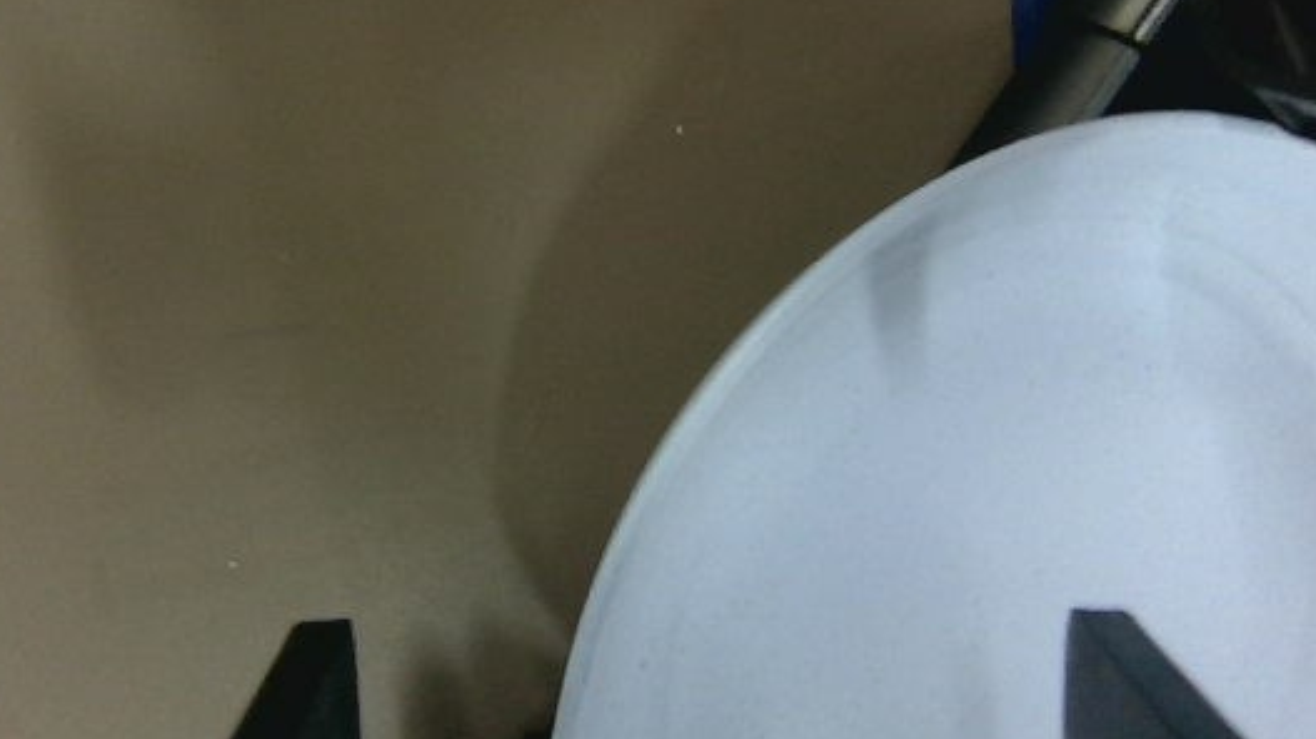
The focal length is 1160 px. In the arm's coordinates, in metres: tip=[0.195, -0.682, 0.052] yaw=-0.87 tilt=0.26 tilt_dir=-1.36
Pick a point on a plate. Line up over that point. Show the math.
Plate: pixel (1027, 473)
Where the gripper would land: (659, 566)
Error right in the image ≈ 0.071 m
Error up in the image ≈ 0.000 m
Image right, in the arm's axes = (cos(yaw), sin(yaw)) = (cos(-0.87), sin(-0.87)) = (0.645, -0.764)
Image up, in the arm's axes = (-sin(yaw), cos(yaw)) = (0.764, 0.645)
Move = error right × image right + error up × image up = 0.071 × (0.645, -0.764) + 0.000 × (0.764, 0.645) = (0.046, -0.054) m
Target = tip + move = (0.195, -0.682) + (0.046, -0.054) = (0.241, -0.736) m
Distance to move = √(0.046² + (-0.054)²) = 0.071 m
Lined up before moving (within 0.02 m)? 0.071 ≥ 0.02, so no
